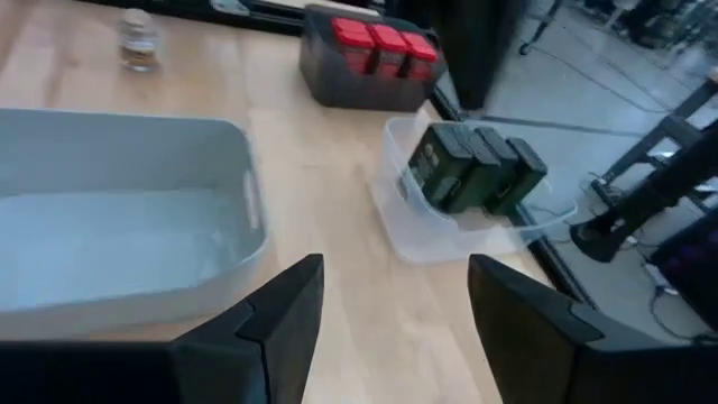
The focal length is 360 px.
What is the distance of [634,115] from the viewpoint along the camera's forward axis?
3477mm

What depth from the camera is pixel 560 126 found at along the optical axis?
9.304ft

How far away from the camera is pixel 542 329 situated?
6.8cm

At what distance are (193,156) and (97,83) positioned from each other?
186mm

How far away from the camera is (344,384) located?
27.0cm

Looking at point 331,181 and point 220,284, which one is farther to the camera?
point 331,181

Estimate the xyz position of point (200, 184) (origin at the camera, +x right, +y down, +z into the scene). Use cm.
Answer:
(-15.0, -1.7, 33.6)

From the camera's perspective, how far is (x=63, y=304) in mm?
199

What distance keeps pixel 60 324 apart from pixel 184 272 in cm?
8.4

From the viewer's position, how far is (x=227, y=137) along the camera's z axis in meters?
0.304

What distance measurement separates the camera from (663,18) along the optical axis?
4.326 metres

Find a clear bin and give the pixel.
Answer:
[426, 235]

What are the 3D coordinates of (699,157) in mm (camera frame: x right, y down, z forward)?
(1479, -200, 1572)

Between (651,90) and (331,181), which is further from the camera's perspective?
(651,90)

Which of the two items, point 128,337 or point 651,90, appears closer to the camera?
point 128,337

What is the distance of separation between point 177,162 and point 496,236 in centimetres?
30.6

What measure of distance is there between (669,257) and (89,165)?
2.543 m

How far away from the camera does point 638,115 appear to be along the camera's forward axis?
352.0 cm
